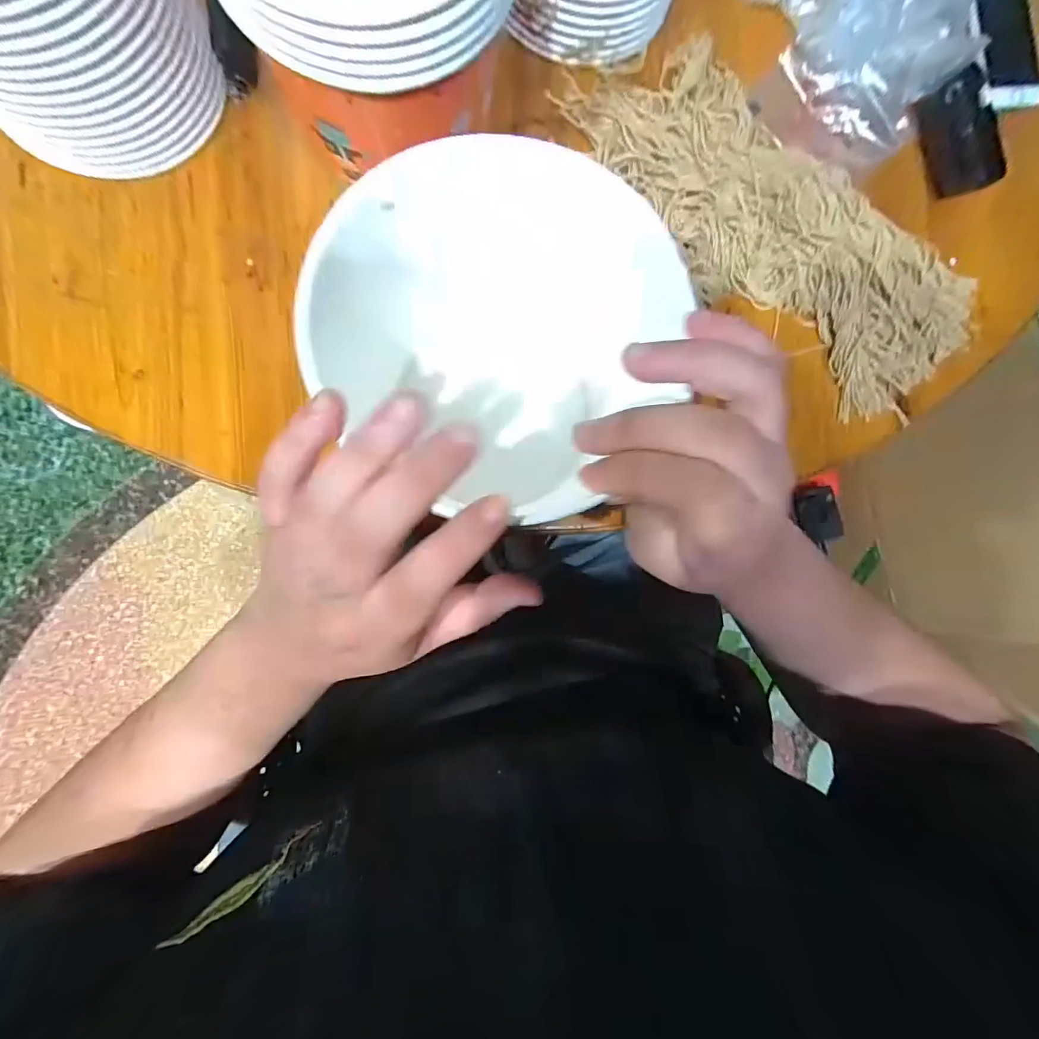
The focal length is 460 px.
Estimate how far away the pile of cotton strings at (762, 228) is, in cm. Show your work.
Edges: (568, 83), (910, 392)
True size ≈ 37.6 cm
Size in pixels = √((910 − 568)² + (392 − 83)²) = 461 px
Distance from the camera = focal length × true size ÷ size in pixels = 460 × 37.6 ÷ 461 = 37.5 cm
